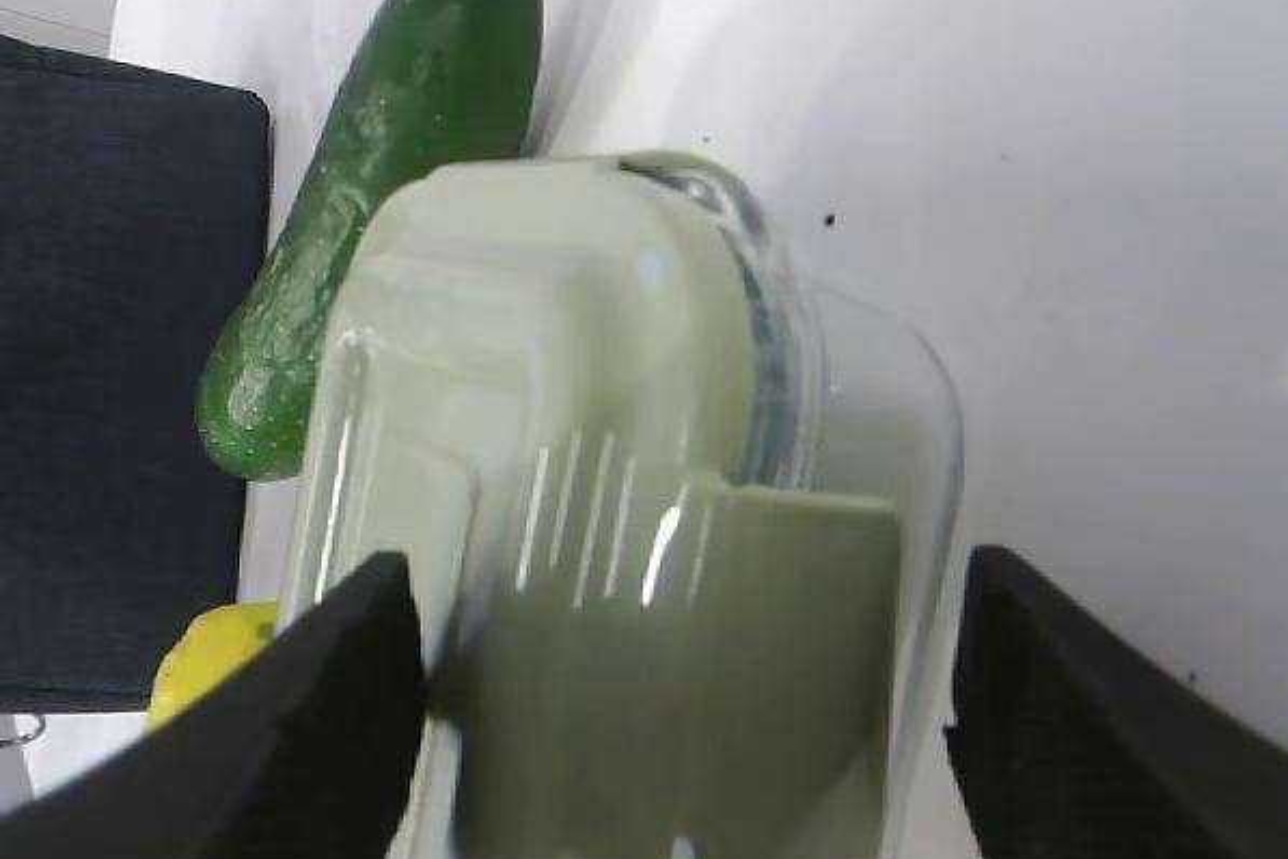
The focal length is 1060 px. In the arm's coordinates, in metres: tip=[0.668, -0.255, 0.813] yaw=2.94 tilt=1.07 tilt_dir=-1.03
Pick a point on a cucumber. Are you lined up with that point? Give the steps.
Cucumber: pixel (439, 83)
Going straight down, the gripper lands at: (685, 622)
Error right in the image ~ -0.087 m
Error up in the image ~ 0.117 m
Image right, in the arm's axes = (cos(yaw), sin(yaw)) = (cos(2.94), sin(2.94)) = (-0.980, 0.200)
Image up, in the arm's axes = (-sin(yaw), cos(yaw)) = (-0.200, -0.980)
Move = error right * image right + error up * image up = -0.087 * (-0.980, 0.200) + 0.117 * (-0.200, -0.980) = (0.062, -0.132) m
Goal = tip + move = (0.668, -0.255) + (0.062, -0.132) = (0.730, -0.387) m
Length of the move = sqrt(0.062**2 + (-0.132)**2) = 0.146 m
Lined up (within 0.02 m)? 0.146 >= 0.02, so no
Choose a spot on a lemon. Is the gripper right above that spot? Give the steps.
Lemon: pixel (227, 635)
Going straight down, the gripper lands at: (685, 622)
Error right in the image ~ -0.205 m
Error up in the image ~ 0.011 m
Image right, in the arm's axes = (cos(yaw), sin(yaw)) = (cos(2.94), sin(2.94)) = (-0.980, 0.200)
Image up, in the arm's axes = (-sin(yaw), cos(yaw)) = (-0.200, -0.980)
Move = error right * image right + error up * image up = -0.205 * (-0.980, 0.200) + 0.011 * (-0.200, -0.980) = (0.199, -0.052) m
Goal = tip + move = (0.668, -0.255) + (0.199, -0.052) = (0.867, -0.307) m
Length of the move = sqrt(0.199**2 + (-0.052)**2) = 0.206 m
Lined up (within 0.02 m)? 0.206 >= 0.02, so no
